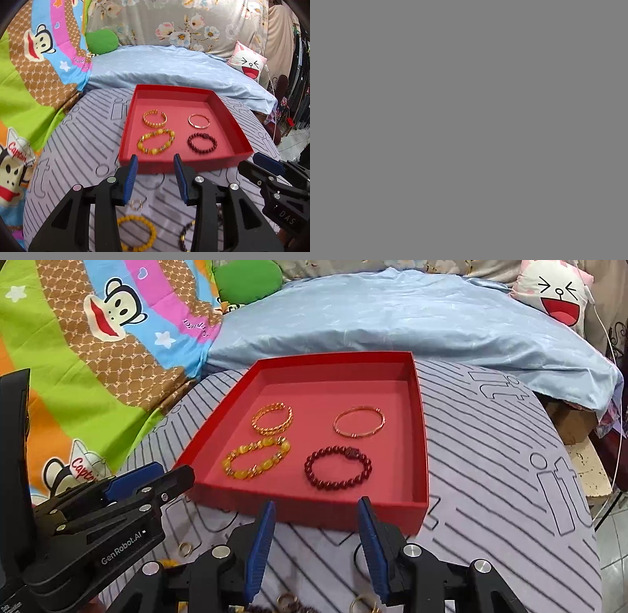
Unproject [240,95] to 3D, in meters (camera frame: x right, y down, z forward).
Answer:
(0.439, -0.158, 0.489)

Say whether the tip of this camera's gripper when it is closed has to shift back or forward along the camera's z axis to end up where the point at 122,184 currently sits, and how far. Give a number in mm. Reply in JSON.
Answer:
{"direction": "back", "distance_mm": 56}

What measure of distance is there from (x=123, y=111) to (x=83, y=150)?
14.8 centimetres

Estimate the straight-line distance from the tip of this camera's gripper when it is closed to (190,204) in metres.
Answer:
0.073

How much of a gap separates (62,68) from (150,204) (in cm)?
53.5

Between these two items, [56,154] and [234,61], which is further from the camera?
[234,61]

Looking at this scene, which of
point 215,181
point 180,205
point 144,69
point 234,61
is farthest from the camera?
point 234,61

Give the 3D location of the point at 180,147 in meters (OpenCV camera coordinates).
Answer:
(0.051, 0.043, 0.233)

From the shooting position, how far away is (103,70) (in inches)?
18.07

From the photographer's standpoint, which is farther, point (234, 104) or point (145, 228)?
point (234, 104)

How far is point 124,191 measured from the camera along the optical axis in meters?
0.069

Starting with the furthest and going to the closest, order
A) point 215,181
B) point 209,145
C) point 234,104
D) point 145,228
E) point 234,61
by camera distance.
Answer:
point 234,61 > point 234,104 > point 209,145 > point 215,181 > point 145,228

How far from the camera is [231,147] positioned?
233 millimetres

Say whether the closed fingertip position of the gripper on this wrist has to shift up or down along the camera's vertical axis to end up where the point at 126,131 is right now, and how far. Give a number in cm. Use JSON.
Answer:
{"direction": "up", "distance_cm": 2.5}

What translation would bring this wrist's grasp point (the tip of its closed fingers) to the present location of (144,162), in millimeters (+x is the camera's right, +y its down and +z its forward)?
(-14, 15, 27)

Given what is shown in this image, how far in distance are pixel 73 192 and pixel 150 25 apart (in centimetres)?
125.0

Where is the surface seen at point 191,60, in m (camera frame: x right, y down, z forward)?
(0.266, -0.483, 0.748)

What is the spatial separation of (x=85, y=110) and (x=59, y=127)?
0.096 m

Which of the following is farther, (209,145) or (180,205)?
(209,145)

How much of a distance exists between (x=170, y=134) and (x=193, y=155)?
0.222ft

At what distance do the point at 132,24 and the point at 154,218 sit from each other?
1.290 meters

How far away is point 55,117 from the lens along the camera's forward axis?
0.892 feet

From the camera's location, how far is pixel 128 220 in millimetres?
130

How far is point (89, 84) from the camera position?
1.444ft

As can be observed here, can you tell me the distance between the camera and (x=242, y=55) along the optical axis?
0.754 metres

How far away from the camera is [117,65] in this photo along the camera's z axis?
50.8 centimetres

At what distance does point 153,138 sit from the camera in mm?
246
